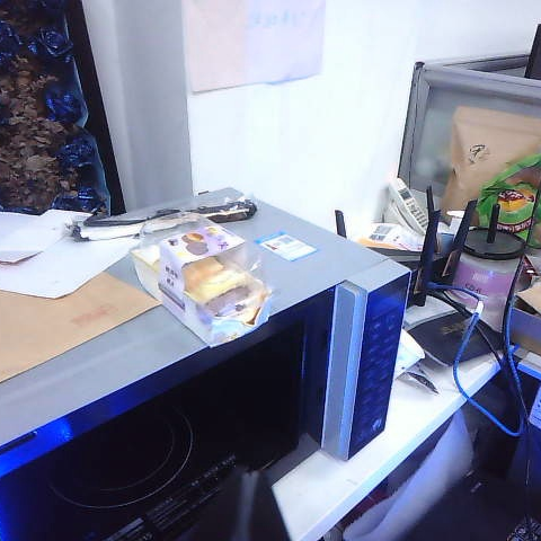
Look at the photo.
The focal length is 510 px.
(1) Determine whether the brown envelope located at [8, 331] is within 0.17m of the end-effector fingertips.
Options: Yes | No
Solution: No
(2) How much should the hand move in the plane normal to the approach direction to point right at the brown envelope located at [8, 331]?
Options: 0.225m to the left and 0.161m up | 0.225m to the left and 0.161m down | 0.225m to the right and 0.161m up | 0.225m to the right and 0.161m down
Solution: 0.225m to the left and 0.161m down
